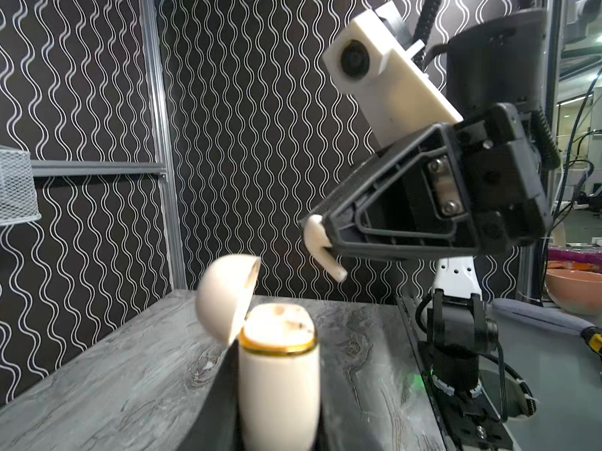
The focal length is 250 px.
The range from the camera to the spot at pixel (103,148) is 0.64 m.
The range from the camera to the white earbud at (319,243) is 0.12 m.
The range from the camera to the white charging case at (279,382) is 0.06 m.
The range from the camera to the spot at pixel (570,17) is 0.54 m.
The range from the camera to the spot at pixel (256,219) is 0.81 m.
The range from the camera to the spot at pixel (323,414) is 0.07 m.
